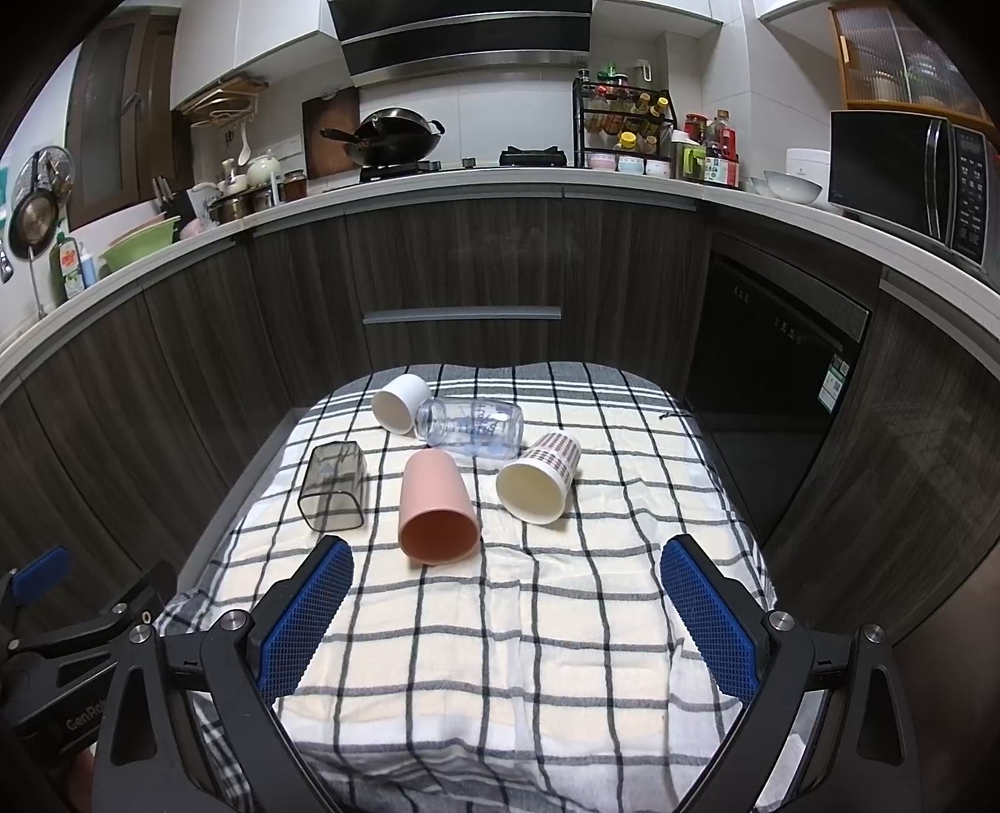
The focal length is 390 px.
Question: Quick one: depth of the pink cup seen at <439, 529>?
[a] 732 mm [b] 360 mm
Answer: [b] 360 mm

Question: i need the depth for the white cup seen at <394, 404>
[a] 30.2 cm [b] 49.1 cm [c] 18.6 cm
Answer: [b] 49.1 cm

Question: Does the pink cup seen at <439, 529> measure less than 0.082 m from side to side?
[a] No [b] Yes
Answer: [b] Yes

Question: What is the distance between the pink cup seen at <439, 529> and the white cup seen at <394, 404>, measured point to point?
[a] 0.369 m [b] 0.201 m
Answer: [b] 0.201 m

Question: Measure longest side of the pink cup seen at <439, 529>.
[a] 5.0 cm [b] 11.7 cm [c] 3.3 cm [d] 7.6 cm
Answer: [b] 11.7 cm

